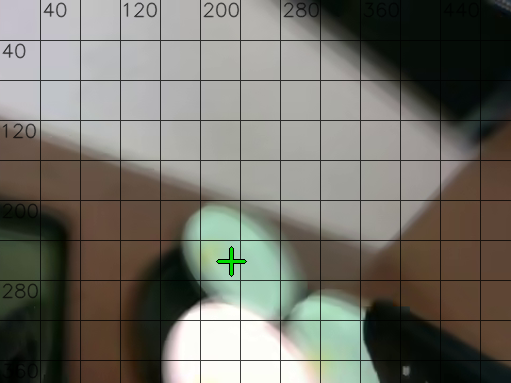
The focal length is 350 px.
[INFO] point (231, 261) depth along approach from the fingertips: 331 millimeters
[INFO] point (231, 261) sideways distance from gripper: right: 34 millimeters
